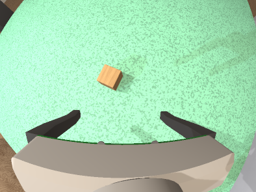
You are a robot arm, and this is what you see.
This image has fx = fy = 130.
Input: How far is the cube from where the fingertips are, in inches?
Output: Roughly 3.6 inches.
